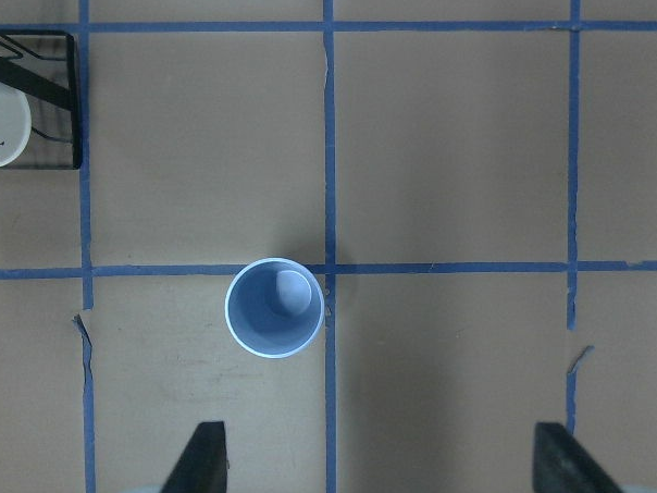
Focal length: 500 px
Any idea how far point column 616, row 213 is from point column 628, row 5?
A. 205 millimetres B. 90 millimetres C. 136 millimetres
A. 205 millimetres
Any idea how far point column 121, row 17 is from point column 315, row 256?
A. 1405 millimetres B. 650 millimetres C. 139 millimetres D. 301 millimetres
D. 301 millimetres
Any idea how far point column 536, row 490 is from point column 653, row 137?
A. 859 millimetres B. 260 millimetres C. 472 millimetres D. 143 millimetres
C. 472 millimetres
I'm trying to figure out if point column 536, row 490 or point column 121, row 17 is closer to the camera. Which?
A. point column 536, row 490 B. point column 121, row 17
A. point column 536, row 490
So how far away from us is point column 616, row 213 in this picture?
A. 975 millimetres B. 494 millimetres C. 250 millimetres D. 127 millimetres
B. 494 millimetres
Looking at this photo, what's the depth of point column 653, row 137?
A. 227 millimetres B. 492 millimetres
B. 492 millimetres
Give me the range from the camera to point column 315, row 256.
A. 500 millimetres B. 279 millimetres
A. 500 millimetres
